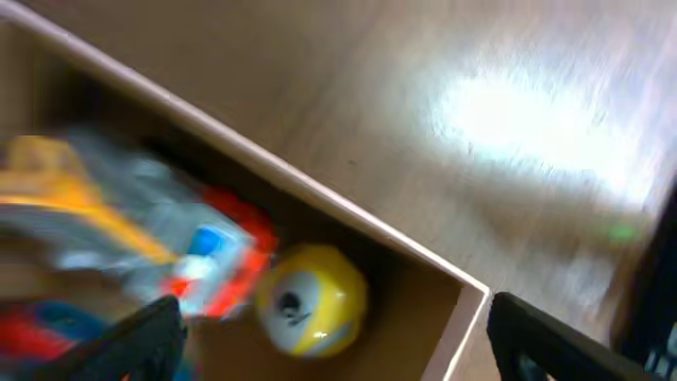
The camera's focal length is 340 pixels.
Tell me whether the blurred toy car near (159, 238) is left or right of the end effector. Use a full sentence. With respect to the fingers, the blurred toy car near (159, 238) is located on the left.
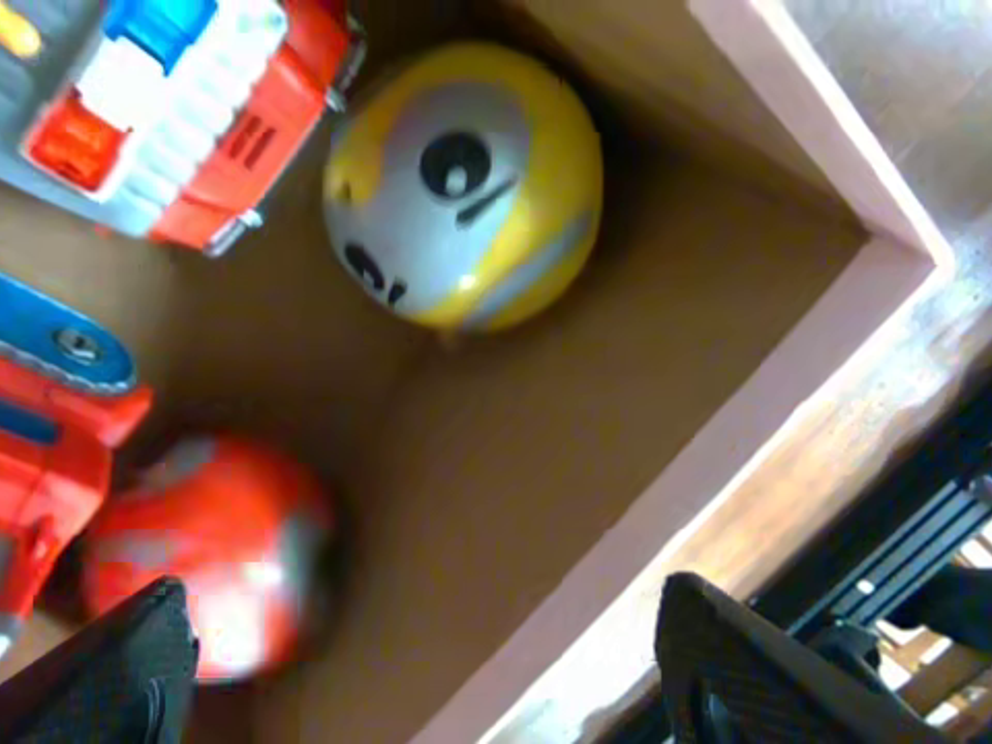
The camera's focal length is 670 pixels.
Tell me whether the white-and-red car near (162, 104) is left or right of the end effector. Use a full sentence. With respect to the fingers, the white-and-red car near (162, 104) is located on the left.
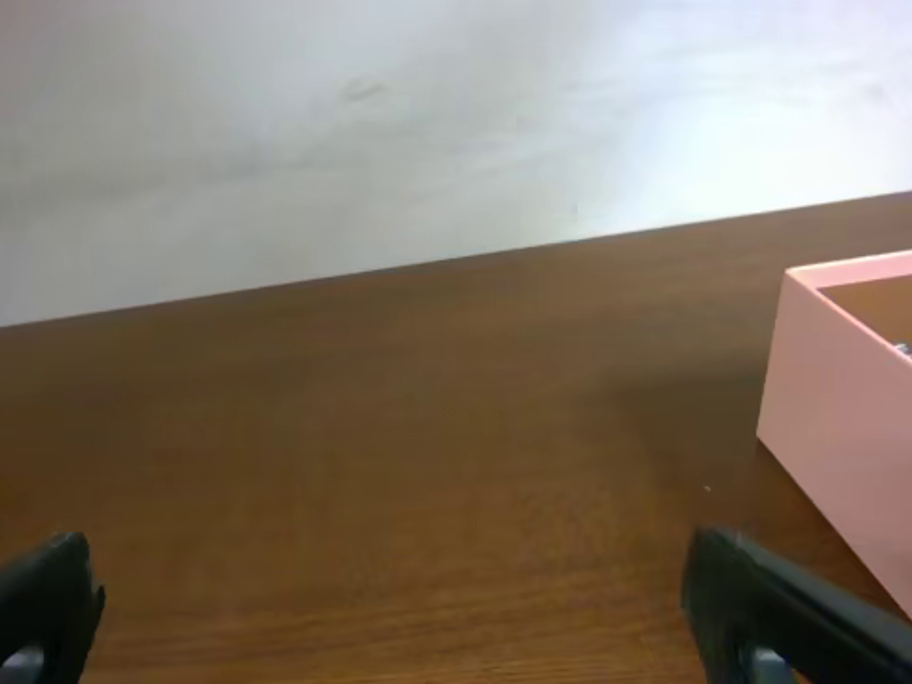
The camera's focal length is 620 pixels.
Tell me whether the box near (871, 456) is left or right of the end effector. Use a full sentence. With respect to the fingers, the box near (871, 456) is located on the right.
